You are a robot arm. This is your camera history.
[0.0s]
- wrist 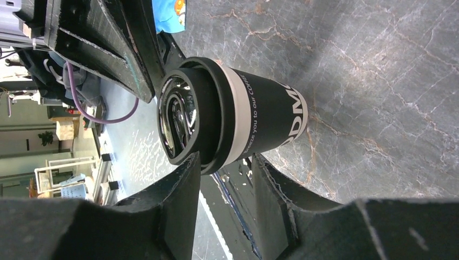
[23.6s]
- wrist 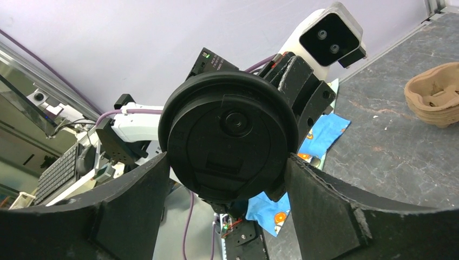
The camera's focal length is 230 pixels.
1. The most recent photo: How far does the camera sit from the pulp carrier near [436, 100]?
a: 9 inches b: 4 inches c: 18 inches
c
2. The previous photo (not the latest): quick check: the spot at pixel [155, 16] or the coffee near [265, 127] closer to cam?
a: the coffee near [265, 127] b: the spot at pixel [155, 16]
a
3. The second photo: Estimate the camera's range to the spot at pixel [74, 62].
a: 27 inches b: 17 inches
a
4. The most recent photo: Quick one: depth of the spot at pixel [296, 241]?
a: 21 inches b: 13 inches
a
